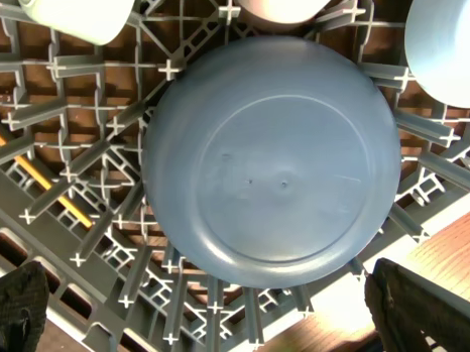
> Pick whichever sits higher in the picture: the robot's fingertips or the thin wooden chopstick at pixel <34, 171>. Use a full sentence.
The thin wooden chopstick at pixel <34, 171> is higher in the picture.
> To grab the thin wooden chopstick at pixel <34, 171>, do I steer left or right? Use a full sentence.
To line up with the thin wooden chopstick at pixel <34, 171>, the gripper must shift left.
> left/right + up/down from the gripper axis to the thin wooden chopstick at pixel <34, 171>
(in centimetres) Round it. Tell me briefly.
It's 16 cm left and 6 cm down.
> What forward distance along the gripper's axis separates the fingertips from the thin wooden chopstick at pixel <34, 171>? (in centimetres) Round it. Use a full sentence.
Counting only the direction the gripper points, the thin wooden chopstick at pixel <34, 171> is ahead of the jaw tips by 21 cm.
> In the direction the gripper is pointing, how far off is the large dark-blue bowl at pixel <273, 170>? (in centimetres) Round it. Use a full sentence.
The approach depth from the fingertips to the large dark-blue bowl at pixel <273, 170> is about 12 cm.
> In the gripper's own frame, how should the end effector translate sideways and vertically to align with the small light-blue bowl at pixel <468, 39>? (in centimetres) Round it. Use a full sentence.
It's 16 cm right and 6 cm up in the gripper's frame.
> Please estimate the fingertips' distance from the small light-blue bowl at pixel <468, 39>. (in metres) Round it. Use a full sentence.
Right now, the small light-blue bowl at pixel <468, 39> is 0.22 m from the gripper tips.
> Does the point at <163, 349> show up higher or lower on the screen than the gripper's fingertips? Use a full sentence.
In the picture, the point at <163, 349> appears lower than the gripper's fingertips.
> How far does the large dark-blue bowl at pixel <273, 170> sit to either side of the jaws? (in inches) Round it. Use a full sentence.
The lateral offset of the large dark-blue bowl at pixel <273, 170> from the gripper fingertips is 2 in right.
